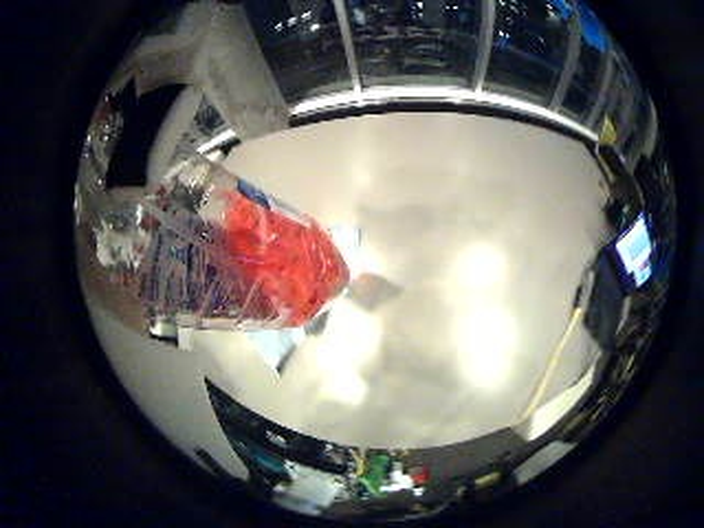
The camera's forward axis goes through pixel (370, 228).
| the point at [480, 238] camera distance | 31.3 centimetres. |
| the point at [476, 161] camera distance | 40.0 centimetres. |
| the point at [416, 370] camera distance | 22.3 centimetres. |
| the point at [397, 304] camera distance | 28.2 centimetres. |
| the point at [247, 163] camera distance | 51.9 centimetres. |
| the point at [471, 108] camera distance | 143.5 centimetres. |
